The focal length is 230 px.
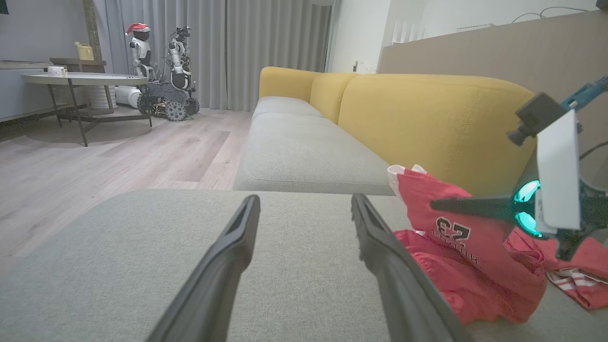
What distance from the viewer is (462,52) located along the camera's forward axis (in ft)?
3.33

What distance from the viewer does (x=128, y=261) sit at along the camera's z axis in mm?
290

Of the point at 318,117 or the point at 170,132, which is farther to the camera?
the point at 170,132

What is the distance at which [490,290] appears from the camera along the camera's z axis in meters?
0.25

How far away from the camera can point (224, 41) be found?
3.17 meters

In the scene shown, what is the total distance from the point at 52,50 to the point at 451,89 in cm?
336.9

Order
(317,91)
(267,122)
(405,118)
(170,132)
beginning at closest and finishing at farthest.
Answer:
(405,118) < (267,122) < (170,132) < (317,91)

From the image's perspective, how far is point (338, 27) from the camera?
9.234 feet

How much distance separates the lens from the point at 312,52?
11.142 ft

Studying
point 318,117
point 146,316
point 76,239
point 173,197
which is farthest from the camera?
point 318,117

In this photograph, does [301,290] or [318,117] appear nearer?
[301,290]

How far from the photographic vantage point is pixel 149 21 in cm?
295.4

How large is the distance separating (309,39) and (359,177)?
3312mm

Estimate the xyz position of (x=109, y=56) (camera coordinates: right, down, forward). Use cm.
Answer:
(-259.6, -168.1, 298.1)

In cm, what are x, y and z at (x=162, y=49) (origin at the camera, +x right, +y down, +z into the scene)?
(-192.6, -181.5, 309.9)

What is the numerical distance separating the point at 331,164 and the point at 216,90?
3.25 metres

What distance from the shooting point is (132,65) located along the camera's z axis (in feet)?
10.05

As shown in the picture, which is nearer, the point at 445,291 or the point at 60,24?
the point at 445,291

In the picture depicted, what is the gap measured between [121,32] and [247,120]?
2.08m

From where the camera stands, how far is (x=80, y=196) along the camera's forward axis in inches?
41.30

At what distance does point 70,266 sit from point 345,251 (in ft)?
1.17

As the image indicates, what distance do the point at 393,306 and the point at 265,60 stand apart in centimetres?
379.4

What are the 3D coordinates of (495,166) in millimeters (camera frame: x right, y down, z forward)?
(582, -45, 688)
